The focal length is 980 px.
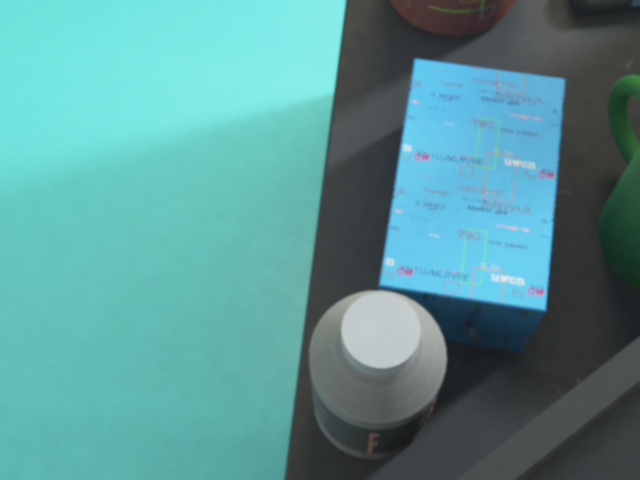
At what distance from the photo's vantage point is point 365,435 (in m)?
0.419

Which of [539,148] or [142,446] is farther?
[142,446]

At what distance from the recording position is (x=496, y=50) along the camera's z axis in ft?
1.822

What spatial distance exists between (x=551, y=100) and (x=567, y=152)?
6.9cm

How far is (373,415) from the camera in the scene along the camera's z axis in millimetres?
392

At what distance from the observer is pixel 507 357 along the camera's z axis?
48.7 cm

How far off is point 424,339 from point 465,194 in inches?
3.44

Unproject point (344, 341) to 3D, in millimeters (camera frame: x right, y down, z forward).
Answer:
(9, 38, 371)

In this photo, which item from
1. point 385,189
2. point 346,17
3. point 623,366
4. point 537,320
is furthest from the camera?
point 346,17

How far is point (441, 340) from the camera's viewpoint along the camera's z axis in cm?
40.5

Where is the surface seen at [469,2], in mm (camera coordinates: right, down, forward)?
(80, -127, 525)

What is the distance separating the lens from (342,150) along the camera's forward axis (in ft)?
1.748

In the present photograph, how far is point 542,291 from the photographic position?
43.1 centimetres

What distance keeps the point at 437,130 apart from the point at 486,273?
7.5 centimetres

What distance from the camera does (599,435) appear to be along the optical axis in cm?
46.8

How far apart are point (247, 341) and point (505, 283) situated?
32.03 inches

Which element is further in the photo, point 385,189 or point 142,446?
point 142,446
